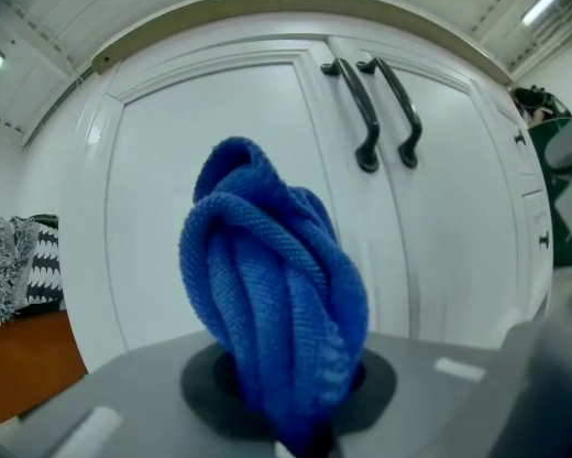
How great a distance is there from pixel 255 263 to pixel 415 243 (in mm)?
116

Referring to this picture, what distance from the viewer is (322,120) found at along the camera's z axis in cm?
11.5

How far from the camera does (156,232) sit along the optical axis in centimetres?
10.6

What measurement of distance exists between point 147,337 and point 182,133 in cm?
17.2

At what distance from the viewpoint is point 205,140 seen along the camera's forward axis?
11.2 centimetres

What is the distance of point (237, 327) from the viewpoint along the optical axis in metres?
0.056

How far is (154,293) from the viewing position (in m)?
0.101

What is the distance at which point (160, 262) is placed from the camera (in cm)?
10.4

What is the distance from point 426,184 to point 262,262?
0.465ft

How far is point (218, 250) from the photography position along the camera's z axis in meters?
0.061

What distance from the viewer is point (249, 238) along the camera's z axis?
61mm

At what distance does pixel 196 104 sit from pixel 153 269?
0.465ft

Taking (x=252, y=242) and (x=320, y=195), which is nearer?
(x=252, y=242)

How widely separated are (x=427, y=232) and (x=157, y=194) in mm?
209

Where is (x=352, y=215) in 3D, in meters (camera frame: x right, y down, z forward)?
(0.044, -0.009, 0.106)

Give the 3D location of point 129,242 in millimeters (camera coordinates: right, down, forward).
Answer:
(-127, 11, 104)

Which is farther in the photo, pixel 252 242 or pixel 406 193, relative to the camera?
pixel 406 193

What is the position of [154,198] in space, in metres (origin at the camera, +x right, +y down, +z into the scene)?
(-0.102, -0.024, 0.107)

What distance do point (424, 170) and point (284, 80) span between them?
5.56 inches

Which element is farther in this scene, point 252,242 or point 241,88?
point 241,88

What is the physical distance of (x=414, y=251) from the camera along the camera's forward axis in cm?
10.4
